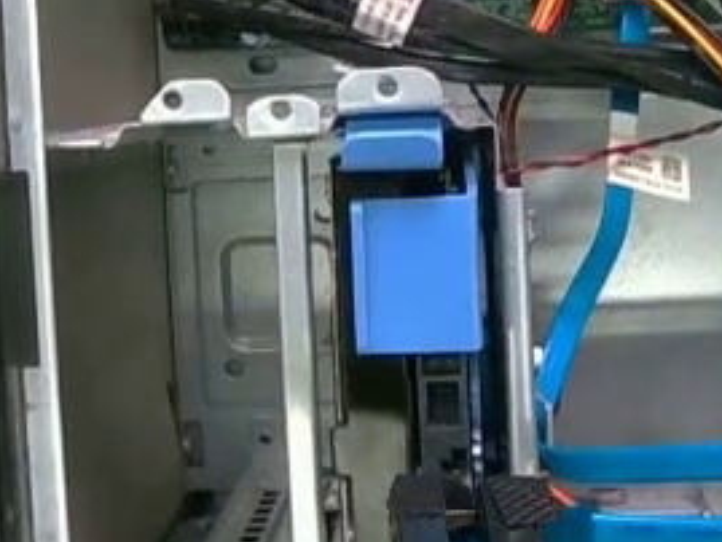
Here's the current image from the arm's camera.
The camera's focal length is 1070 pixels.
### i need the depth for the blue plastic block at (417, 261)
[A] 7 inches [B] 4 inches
A

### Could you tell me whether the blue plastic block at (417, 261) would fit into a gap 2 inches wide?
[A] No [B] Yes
B

